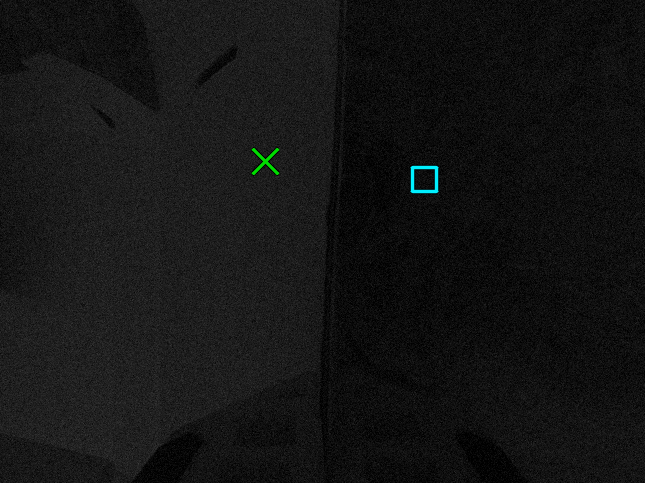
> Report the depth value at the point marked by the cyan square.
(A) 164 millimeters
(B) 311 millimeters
(A) 164 millimeters
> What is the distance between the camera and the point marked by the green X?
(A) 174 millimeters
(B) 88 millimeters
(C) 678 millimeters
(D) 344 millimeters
(A) 174 millimeters
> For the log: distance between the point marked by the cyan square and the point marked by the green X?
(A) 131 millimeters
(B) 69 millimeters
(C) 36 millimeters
(B) 69 millimeters
